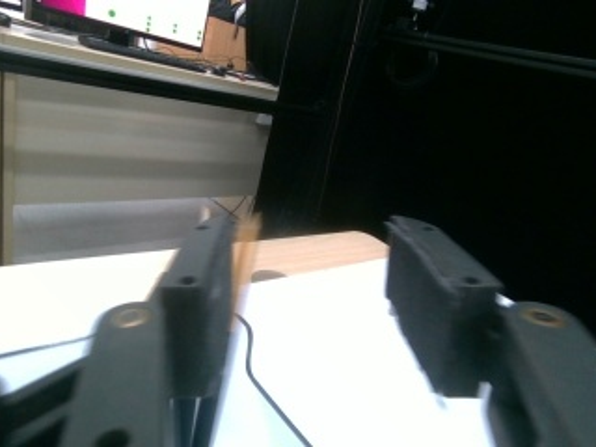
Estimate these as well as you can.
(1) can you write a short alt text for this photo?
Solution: a dark two-fingered gripper reaches over a white tabletop, with a desk and dark panels behind it.
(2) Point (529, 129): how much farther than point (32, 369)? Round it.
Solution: Approximately 0.9 m.
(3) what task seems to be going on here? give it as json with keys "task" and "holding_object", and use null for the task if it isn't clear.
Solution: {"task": null, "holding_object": false}
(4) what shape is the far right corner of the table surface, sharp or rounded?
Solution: rounded
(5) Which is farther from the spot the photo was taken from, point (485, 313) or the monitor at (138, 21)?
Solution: The monitor at (138, 21).
